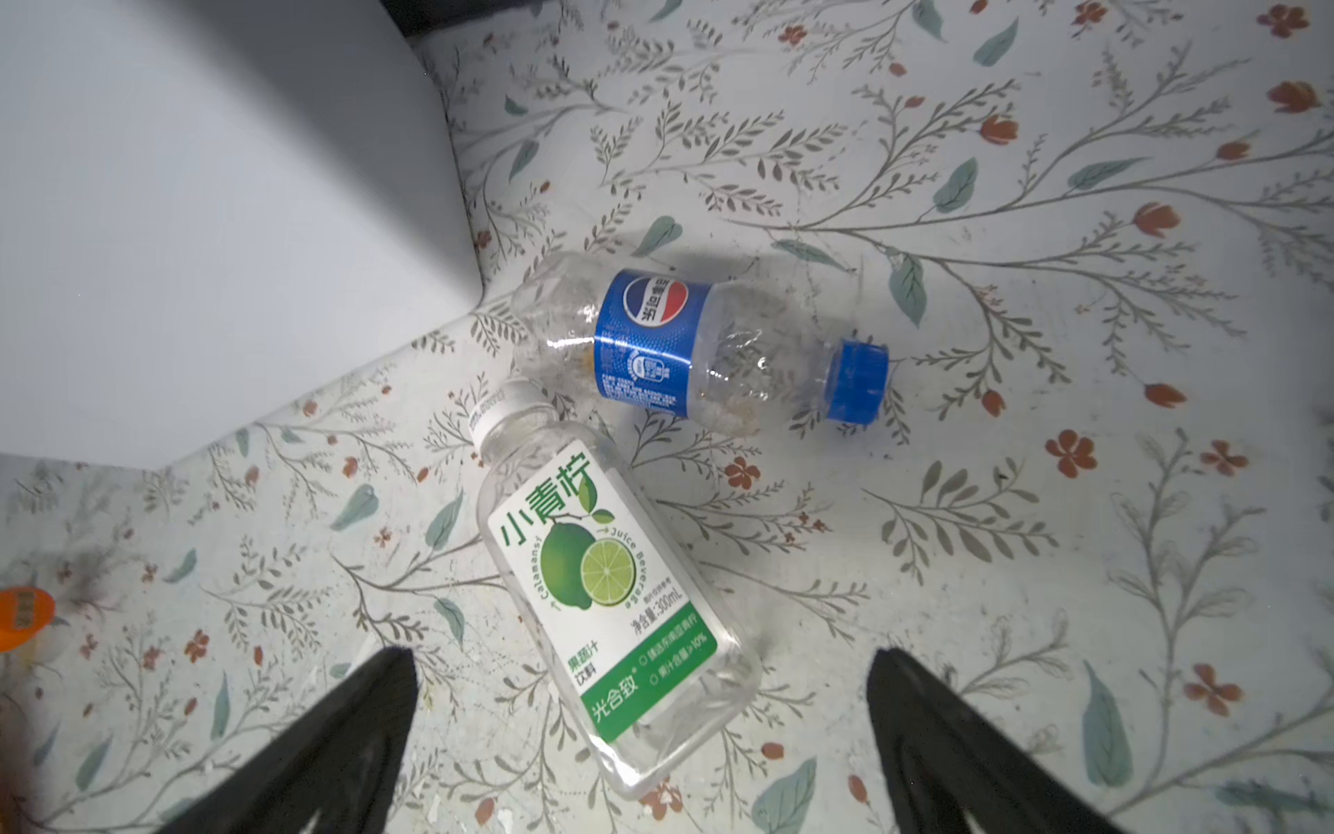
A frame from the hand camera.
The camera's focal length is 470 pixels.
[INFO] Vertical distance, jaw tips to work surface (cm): 11.7
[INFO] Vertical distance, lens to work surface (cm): 21.8
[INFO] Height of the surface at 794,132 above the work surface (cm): 0.0
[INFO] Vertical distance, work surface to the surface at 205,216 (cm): 12.0
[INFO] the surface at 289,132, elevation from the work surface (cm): 12.6
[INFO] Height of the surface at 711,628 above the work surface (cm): 4.1
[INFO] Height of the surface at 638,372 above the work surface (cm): 4.9
